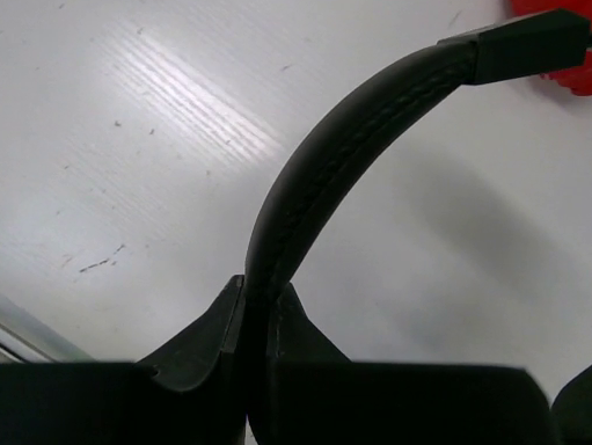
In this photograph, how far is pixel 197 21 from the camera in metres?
0.333

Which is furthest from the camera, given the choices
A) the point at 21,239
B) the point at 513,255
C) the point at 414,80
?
the point at 513,255

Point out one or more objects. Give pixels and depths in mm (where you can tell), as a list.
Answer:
- band (258, 304)
- padded headband (338, 152): 97 mm

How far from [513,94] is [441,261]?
142 mm

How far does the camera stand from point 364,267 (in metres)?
0.364

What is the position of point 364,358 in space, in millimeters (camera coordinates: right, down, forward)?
(56, 112, 372)

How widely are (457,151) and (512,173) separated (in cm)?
5.0

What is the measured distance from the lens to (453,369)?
3.4 centimetres

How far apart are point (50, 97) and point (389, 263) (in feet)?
0.938

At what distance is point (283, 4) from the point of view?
33.8cm

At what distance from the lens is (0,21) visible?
0.319 metres

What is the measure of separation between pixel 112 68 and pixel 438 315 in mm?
317

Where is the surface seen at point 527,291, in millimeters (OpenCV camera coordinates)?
(192, 57, 380)

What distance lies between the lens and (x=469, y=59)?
9.7 cm

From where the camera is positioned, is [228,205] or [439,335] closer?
[228,205]

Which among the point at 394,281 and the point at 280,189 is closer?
the point at 280,189

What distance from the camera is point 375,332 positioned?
0.371 m

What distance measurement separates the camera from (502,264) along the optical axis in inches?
14.78
